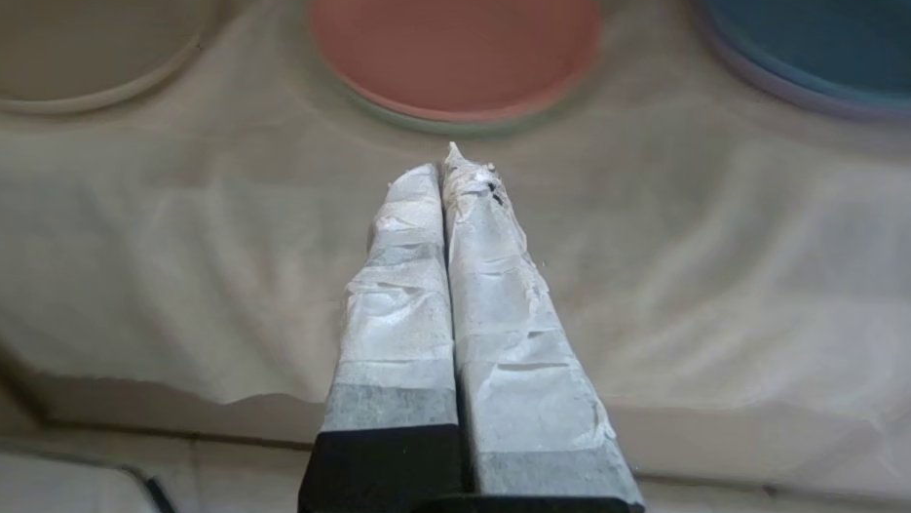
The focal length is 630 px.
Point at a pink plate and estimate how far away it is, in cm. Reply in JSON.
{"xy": [453, 18], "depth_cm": 45.1}
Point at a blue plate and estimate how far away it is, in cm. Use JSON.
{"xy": [835, 5], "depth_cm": 46.1}
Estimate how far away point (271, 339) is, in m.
0.469
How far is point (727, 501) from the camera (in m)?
0.708
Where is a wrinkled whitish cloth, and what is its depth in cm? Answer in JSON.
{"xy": [770, 242], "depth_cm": 38.7}
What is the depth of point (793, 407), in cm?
49.0
